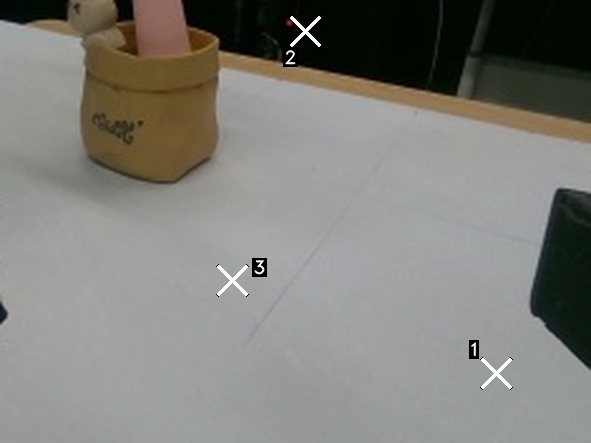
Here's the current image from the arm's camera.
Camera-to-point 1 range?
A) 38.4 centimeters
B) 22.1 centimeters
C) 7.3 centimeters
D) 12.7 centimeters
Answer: B) 22.1 centimeters
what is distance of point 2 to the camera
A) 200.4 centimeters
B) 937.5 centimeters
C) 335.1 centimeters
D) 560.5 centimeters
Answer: A) 200.4 centimeters
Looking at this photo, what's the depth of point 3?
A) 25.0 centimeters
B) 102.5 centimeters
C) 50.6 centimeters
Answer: A) 25.0 centimeters
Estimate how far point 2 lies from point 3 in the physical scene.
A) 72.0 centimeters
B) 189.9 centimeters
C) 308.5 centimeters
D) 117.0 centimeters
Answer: B) 189.9 centimeters
